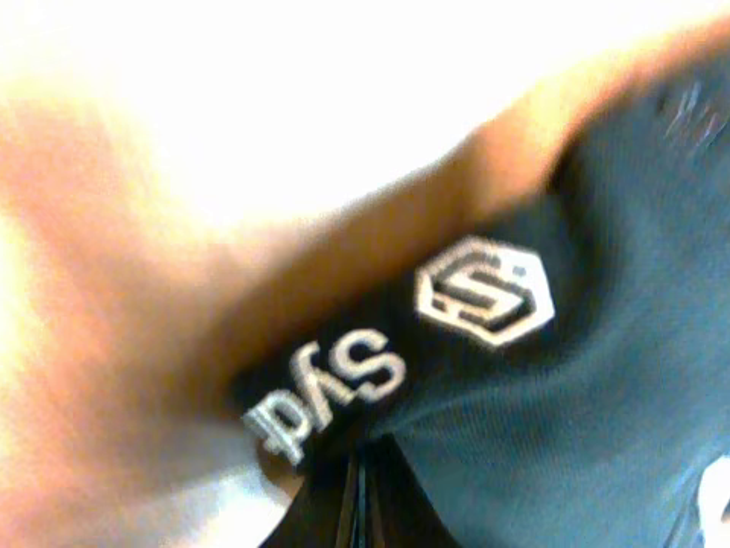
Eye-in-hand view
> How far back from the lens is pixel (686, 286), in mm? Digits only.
145
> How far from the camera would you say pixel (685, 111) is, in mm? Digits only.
150
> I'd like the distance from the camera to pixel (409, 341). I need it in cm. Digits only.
10.8
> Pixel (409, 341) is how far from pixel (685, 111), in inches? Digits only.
4.6
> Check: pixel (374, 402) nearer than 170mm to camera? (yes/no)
yes
